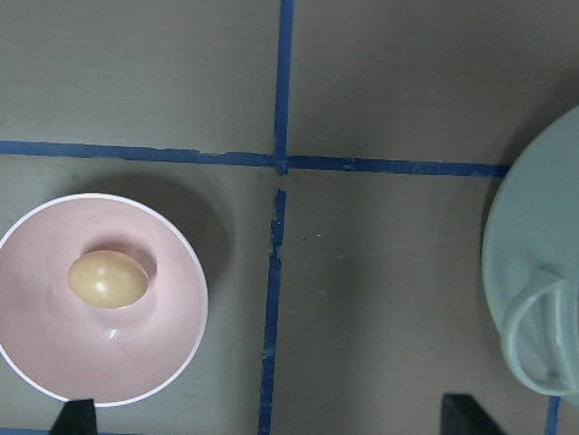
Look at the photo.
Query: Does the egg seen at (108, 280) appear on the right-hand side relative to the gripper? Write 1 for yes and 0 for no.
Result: 0
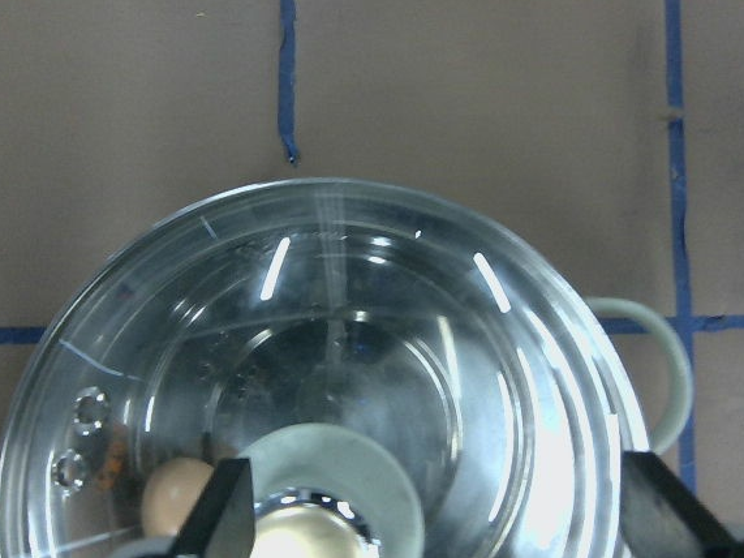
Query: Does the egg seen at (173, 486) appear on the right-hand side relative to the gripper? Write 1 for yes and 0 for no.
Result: 0
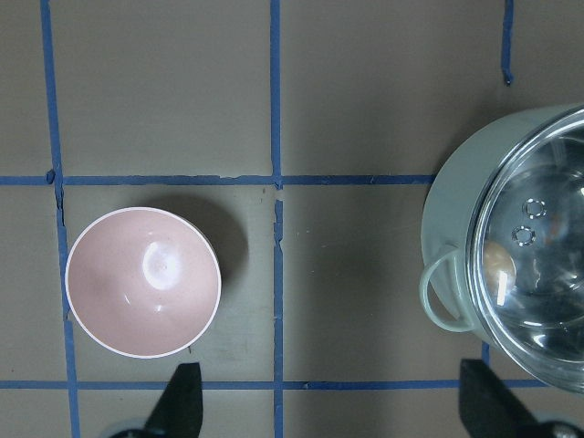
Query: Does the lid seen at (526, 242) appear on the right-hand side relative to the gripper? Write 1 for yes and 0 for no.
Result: 1
